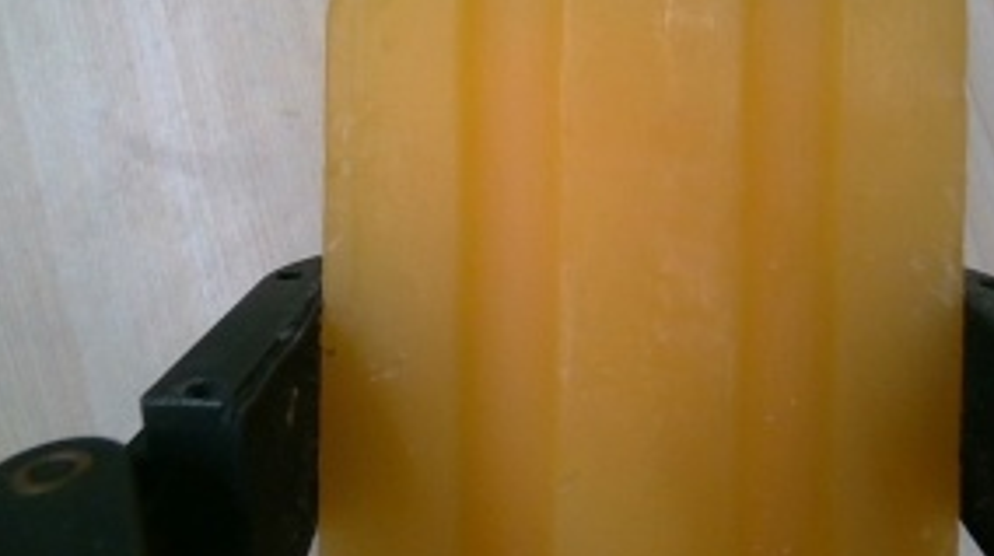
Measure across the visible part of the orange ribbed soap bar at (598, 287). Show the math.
True span: about 6.7 cm
Endpoints: (323, 284), (960, 293)
Apparent span = sqrt((960 - 323)^2 + (293 - 284)^2) = 637 px
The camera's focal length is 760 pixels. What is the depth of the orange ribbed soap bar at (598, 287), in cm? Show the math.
Depth = focal length * true span / apparent span = 760 * 6.7 / 637 = 8.0 cm
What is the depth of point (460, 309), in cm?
7.9
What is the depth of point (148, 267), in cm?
19.4
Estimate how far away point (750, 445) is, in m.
0.08
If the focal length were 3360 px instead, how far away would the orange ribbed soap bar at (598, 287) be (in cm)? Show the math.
Depth = focal length * true span / apparent span = 3360 * 6.7 / 637 = 35.3 cm
